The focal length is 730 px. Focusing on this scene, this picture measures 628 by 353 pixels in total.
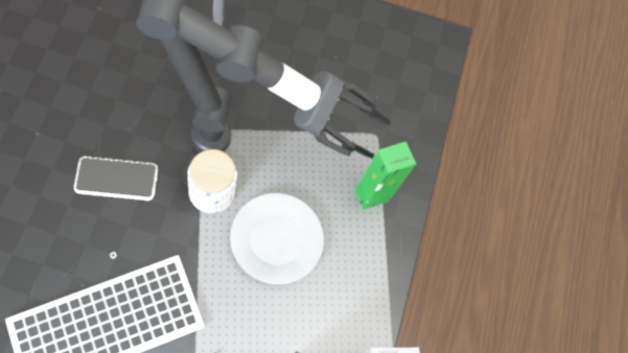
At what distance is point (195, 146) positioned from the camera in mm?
1320

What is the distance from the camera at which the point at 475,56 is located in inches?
98.20

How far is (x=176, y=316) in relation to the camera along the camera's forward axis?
121.3 centimetres

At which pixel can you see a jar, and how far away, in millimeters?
(211, 181), 1201 millimeters

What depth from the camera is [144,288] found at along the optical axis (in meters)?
1.22

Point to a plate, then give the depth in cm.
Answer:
(277, 238), 129.8 cm

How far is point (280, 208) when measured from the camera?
1313 mm

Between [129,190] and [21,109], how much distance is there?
265 mm

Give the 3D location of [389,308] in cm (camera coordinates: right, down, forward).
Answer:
(13.0, 22.9, 128.7)

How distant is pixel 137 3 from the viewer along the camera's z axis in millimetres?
1431

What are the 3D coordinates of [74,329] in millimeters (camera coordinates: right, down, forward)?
(-394, 253, 1182)

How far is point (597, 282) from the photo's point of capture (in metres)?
2.27

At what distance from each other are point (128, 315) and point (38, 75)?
0.50 meters

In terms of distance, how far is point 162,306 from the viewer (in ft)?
3.99
